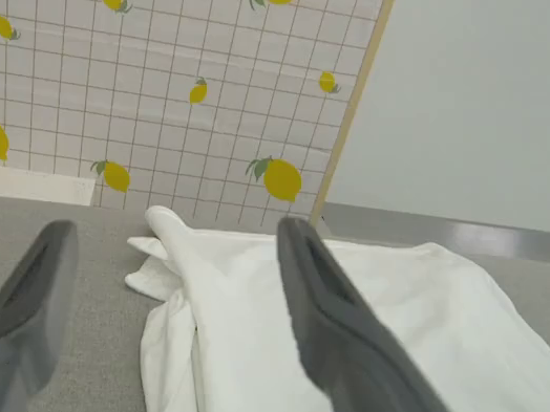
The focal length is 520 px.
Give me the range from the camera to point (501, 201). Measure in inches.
Maybe 57.4 in.

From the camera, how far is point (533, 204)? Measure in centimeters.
It's 148.7 cm away.

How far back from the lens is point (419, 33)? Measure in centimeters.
Approximately 118.1 cm.

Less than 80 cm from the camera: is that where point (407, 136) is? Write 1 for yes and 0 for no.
0

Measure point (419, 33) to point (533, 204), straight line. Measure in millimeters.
approx 591 mm

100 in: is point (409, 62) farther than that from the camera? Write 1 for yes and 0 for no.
0

